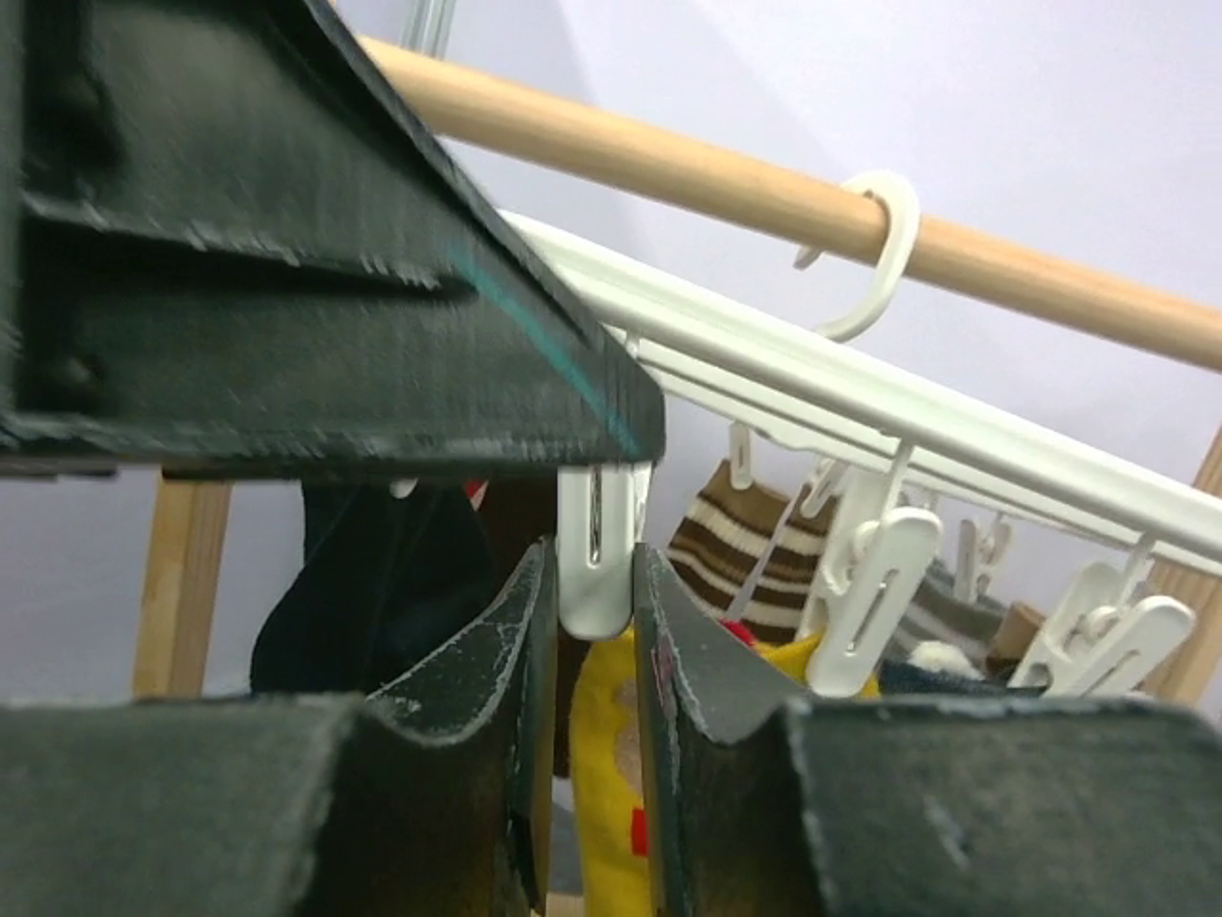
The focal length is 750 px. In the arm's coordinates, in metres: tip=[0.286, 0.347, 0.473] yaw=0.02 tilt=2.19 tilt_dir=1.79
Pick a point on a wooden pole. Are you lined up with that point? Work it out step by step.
Wooden pole: at (764, 188)
Where the gripper would land if lowered straight down: (598, 564)
Offset right in the image ≈ 0.042 m
Offset up in the image ≈ 0.194 m
Image right, in the arm's axes = (cos(yaw), sin(yaw)) = (cos(0.02), sin(0.02)) = (1.000, 0.020)
Image up, in the arm's axes = (-sin(yaw), cos(yaw)) = (-0.020, 1.000)
Move = offset right × image right + offset up × image up = 0.042 × (1.000, 0.020) + 0.194 × (-0.020, 1.000) = (0.038, 0.195) m
Target = tip + move = (0.286, 0.347) + (0.038, 0.195) = (0.324, 0.542) m
Distance to move = √(0.038² + 0.195²) = 0.199 m
Lined up (within 0.02 m)? 0.199 ≥ 0.02, so no
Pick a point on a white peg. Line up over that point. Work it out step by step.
White peg: at (594, 512)
Where the gripper would land if lowered straight down: (598, 564)
Offset right in the image ≈ -0.003 m
Offset up in the image ≈ -0.004 m
Image right, in the arm's axes = (cos(yaw), sin(yaw)) = (cos(0.02), sin(0.02)) = (1.000, 0.020)
Image up, in the arm's axes = (-sin(yaw), cos(yaw)) = (-0.020, 1.000)
Move = offset right × image right + offset up × image up = -0.003 × (1.000, 0.020) + (-0.004) × (-0.020, 1.000) = (-0.003, -0.004) m
Target = tip + move = (0.286, 0.347) + (-0.003, -0.004) = (0.283, 0.343) m
Distance to move = √((-0.003)² + (-0.004)²) = 0.005 m
Lined up to begin with (within 0.02 m)? 0.005 < 0.02, so yes
